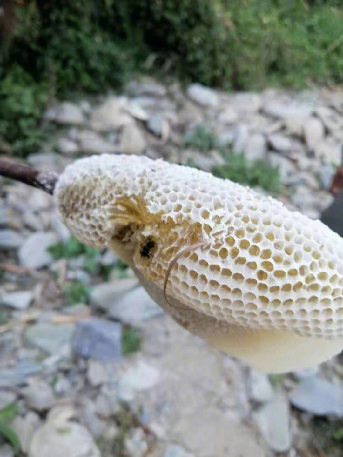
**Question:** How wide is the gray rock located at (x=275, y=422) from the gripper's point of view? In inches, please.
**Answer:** 3.0 inches

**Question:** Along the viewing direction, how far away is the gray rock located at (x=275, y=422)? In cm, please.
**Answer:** 196.2 centimeters

